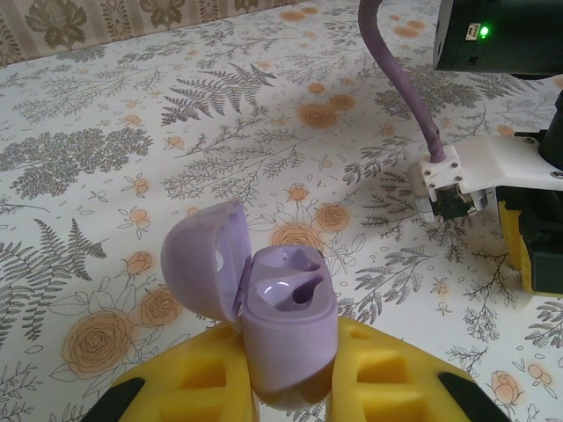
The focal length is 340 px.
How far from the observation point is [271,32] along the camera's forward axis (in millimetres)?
506

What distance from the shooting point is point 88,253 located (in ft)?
0.819

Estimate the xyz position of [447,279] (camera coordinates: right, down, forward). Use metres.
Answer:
(0.122, 0.051, 0.256)

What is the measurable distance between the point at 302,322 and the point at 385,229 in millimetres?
233

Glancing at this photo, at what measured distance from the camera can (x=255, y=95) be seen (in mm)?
395

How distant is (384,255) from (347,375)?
0.214 m

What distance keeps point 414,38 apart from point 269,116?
0.314 metres

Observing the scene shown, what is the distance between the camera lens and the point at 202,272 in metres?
0.067

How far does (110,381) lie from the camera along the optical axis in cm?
19.7

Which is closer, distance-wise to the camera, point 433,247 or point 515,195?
point 515,195

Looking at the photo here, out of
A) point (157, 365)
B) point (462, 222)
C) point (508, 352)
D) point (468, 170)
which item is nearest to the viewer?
point (157, 365)

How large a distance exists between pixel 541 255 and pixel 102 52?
506mm

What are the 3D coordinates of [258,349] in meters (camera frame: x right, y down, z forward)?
(-0.005, 0.027, 0.067)

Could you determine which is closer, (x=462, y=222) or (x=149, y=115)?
(x=462, y=222)

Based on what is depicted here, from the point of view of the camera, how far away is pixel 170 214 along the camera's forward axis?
0.911 ft

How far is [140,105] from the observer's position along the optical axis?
1.211ft

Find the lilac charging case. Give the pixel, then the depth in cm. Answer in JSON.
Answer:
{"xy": [285, 316], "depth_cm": 6.5}

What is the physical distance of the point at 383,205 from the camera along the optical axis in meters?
0.300
